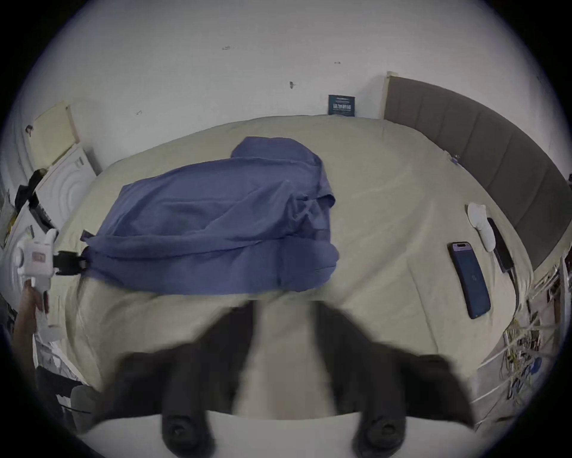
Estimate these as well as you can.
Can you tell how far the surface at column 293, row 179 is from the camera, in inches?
13.3 inches
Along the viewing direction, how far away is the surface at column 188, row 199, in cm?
31.8 centimeters
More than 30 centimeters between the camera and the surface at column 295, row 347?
no
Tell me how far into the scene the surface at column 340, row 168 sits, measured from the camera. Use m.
0.371 meters
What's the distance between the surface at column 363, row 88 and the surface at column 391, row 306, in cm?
118.3 centimeters
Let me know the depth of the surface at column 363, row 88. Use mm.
741 millimeters
